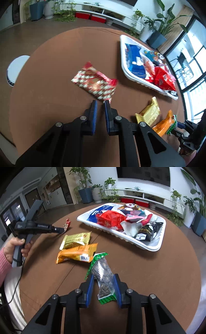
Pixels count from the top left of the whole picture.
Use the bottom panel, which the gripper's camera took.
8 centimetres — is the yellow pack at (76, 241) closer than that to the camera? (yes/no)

no

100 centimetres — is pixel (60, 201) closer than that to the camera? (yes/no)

no

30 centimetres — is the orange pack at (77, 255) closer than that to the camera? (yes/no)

yes

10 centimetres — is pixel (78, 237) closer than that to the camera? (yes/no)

no

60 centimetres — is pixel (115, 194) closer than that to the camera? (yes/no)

no

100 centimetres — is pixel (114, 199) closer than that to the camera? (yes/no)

no

